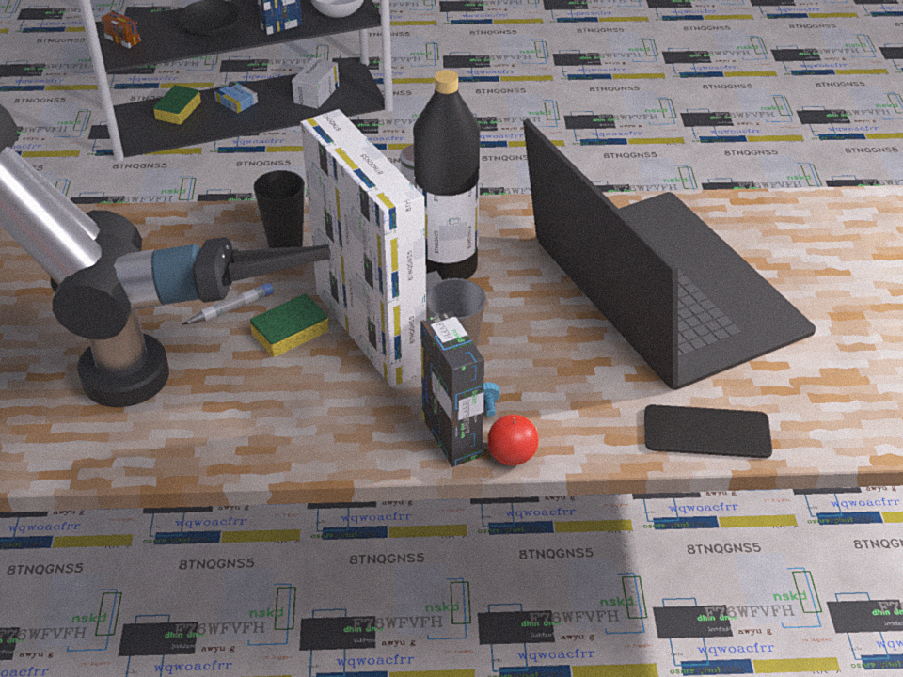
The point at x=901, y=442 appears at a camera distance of 5.2 ft.
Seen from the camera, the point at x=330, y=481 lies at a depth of 5.0 ft.
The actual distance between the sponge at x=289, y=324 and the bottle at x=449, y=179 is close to 0.9 ft.
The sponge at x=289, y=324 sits 5.6 ft from the camera.
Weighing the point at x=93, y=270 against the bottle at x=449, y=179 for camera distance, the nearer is the point at x=93, y=270.
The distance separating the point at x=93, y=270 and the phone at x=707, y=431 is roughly 2.5 ft.
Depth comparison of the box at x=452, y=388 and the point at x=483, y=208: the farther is the point at x=483, y=208.
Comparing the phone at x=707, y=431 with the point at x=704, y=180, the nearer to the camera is the phone at x=707, y=431.
